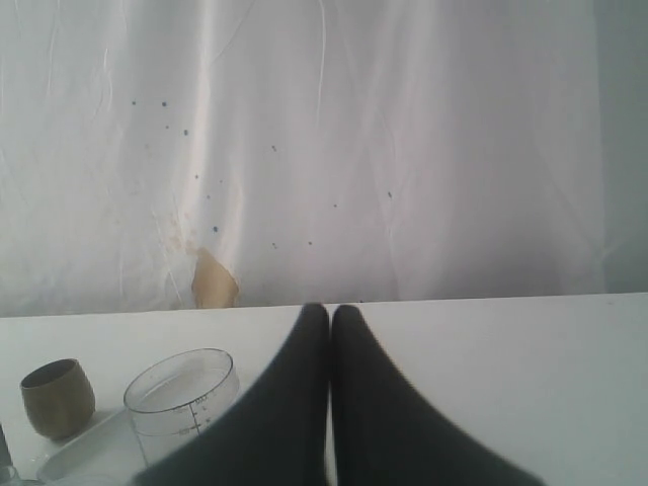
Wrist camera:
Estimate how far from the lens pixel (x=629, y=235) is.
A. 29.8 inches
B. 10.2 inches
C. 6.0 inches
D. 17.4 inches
A.

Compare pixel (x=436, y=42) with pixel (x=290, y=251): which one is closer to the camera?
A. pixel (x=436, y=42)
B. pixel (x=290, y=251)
A.

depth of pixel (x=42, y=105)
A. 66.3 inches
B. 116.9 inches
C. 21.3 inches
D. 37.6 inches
D.

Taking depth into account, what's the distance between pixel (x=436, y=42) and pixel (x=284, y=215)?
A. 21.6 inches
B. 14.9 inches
B.

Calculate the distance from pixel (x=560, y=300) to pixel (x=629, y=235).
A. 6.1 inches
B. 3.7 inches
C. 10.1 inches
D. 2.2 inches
A.

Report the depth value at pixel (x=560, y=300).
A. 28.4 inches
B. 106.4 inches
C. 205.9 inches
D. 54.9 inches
A.

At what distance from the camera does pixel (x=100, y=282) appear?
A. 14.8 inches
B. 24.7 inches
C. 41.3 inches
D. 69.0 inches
C.

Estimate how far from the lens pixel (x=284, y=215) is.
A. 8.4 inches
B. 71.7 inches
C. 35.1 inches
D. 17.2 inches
C.

